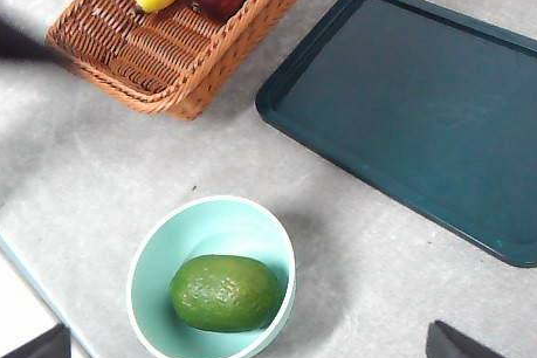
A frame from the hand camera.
Test item: indicate whether the avocado seen at (226, 293) is located left or right of the gripper.
A: right
B: left
B
The avocado seen at (226, 293) — how far ahead of the fingertips along the approach axis?
A: 40 cm
B: 82 cm
C: 20 cm
C
